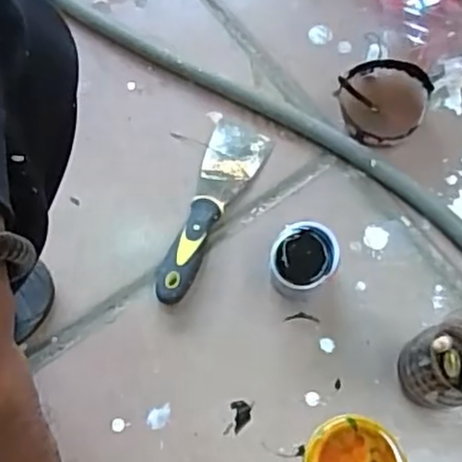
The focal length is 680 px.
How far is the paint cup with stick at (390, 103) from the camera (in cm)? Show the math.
Opposite edges: (334, 92), (432, 92)
True span across the line of sight ≈ 9.8 cm
Span in pixels = 432 - 334 = 98 px
Distance = focal length * true span / span in pixels = 680 * 9.8 / 98 = 68.0 cm
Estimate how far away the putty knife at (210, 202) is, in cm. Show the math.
Opposite edges: (250, 128), (162, 303)
True span across the line of sight ≈ 18.7 cm
Span in pixels = sqrt((250 - 162)^2 + (303 - 128)^2) = 196 px
Distance = focal length * true span / span in pixels = 680 * 18.7 / 196 = 64.9 cm
